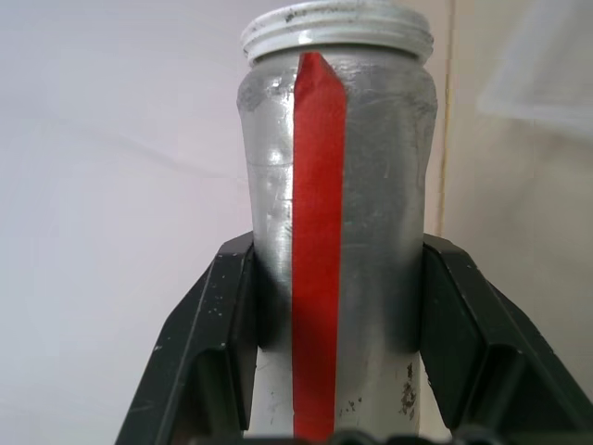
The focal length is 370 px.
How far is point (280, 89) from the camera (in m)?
0.068
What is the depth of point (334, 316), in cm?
7.4
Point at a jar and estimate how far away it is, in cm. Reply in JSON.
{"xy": [337, 214], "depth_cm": 6.9}
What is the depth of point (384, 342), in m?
0.077
